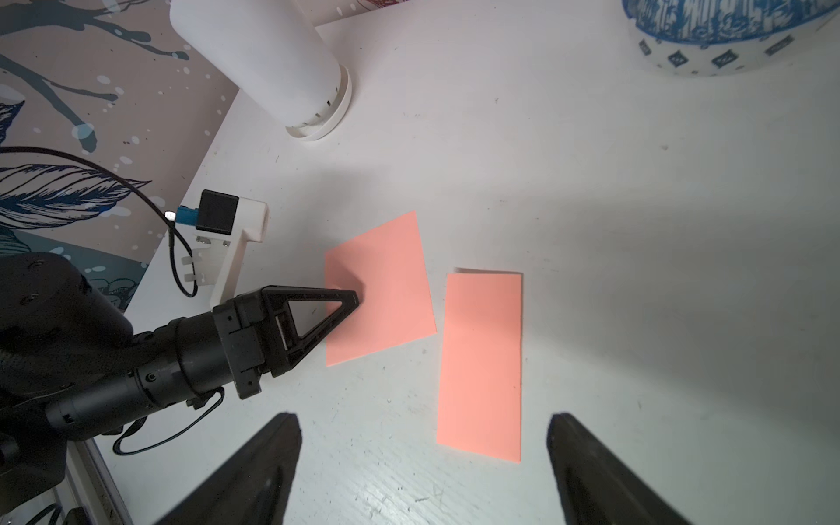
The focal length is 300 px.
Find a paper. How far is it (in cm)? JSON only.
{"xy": [479, 405], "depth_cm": 21.4}
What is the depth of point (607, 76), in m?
0.250
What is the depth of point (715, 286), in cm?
17.8
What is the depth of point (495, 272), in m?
0.241
